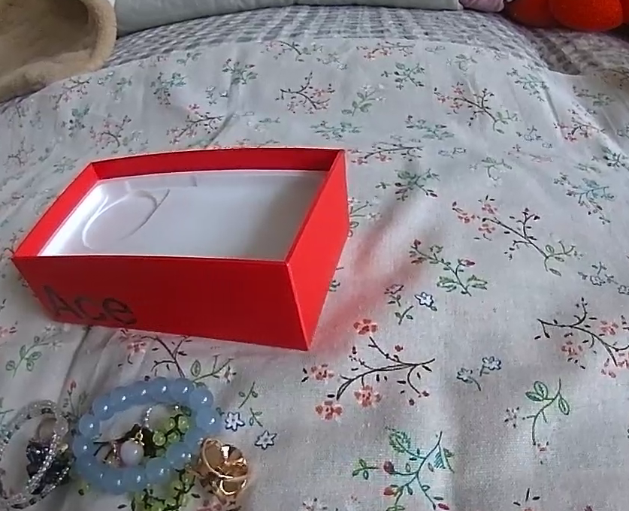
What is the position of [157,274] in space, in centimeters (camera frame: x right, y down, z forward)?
(-7.1, 0.5, 20.4)

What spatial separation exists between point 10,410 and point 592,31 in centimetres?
86.1

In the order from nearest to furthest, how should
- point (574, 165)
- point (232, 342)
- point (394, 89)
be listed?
1. point (232, 342)
2. point (574, 165)
3. point (394, 89)

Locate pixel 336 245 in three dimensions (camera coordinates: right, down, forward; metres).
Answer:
(0.011, -0.005, 0.249)

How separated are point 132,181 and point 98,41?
38.5cm

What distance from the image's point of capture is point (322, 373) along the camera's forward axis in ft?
0.671

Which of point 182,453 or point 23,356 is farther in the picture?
point 23,356

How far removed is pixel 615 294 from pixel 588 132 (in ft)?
0.751

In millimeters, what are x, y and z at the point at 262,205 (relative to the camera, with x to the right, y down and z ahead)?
(-27, -27, 242)

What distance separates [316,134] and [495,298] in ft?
0.754

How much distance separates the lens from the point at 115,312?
239 millimetres

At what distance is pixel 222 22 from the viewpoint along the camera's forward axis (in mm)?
658

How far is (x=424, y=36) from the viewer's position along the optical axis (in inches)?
19.59

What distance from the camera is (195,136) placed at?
1.455ft

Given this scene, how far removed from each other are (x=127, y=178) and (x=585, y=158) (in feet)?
1.194

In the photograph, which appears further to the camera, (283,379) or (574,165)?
(574,165)

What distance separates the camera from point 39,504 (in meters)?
0.179

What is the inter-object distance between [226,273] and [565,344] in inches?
6.43

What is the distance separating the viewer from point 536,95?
41.4 cm

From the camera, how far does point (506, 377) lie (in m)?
0.194

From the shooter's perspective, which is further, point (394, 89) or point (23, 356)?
point (394, 89)

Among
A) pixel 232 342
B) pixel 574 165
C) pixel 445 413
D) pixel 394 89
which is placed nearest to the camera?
pixel 445 413

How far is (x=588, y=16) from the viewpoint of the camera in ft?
1.916
